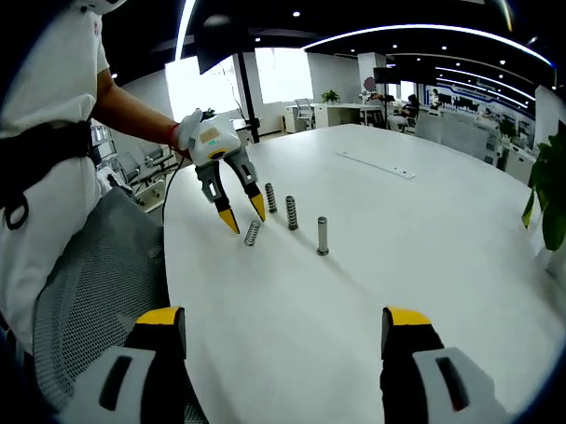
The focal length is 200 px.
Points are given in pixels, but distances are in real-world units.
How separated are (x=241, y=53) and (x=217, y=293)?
1.156 metres

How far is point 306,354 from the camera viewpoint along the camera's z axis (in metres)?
0.154

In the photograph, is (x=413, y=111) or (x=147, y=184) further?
(x=413, y=111)

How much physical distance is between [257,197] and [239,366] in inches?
10.04

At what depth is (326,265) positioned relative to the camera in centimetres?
25.1

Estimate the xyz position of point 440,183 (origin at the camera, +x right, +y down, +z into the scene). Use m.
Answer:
(0.418, -0.082, 0.396)

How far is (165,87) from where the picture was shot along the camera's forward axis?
318.1 centimetres

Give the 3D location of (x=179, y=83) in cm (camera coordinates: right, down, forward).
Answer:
(-233.3, -293.1, 329.0)

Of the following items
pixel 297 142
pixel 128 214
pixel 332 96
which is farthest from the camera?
pixel 332 96

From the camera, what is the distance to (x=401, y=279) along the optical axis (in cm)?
20.7

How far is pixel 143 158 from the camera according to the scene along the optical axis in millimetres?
3283

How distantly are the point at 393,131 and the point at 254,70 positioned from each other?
4639mm

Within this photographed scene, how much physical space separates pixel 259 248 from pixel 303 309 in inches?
4.96

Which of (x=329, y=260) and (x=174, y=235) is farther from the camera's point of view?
(x=174, y=235)

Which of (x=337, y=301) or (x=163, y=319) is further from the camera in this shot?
(x=337, y=301)

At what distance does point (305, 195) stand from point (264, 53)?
5.417m

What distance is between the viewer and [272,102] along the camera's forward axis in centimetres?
467.5

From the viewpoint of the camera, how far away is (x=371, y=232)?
0.291 metres

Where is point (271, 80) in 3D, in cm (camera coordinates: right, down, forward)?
(-30.3, -347.5, 435.5)

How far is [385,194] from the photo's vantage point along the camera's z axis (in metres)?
0.382

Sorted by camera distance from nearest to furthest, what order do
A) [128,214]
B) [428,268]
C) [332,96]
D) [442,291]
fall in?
[442,291], [428,268], [128,214], [332,96]

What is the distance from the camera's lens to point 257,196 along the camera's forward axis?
33.0 centimetres

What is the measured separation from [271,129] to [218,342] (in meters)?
5.383
